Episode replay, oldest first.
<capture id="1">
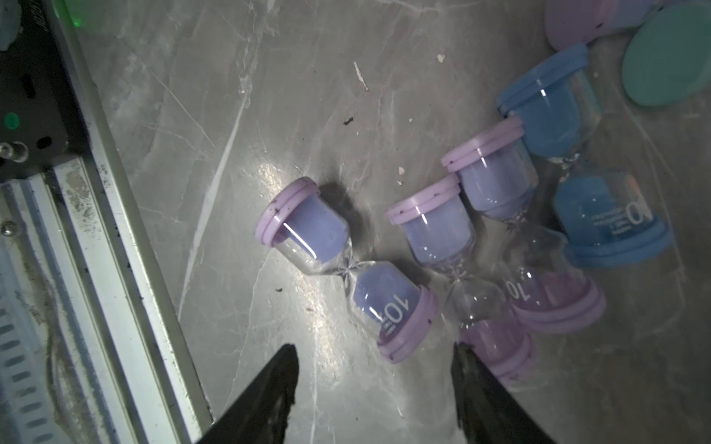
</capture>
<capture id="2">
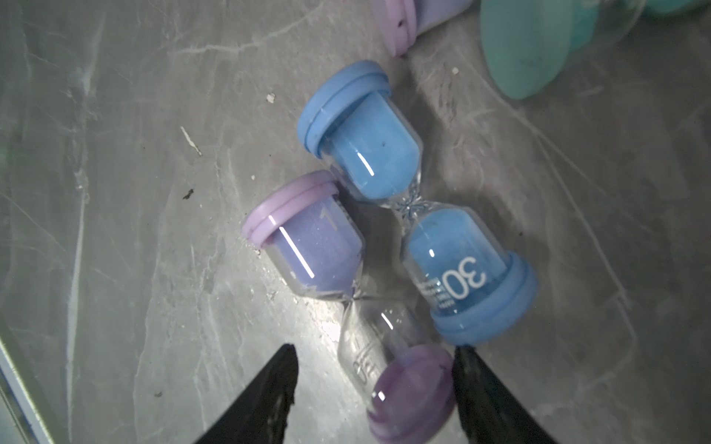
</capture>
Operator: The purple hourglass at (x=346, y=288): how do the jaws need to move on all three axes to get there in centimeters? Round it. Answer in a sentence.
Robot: Using the gripper's own axes, the move from the fingertips to the purple hourglass at (x=346, y=288) is 1 centimetre left, 2 centimetres up and 2 centimetres forward.
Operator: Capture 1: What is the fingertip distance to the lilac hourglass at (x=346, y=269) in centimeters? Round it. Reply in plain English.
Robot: Distance from the fingertips to the lilac hourglass at (x=346, y=269): 7 centimetres.
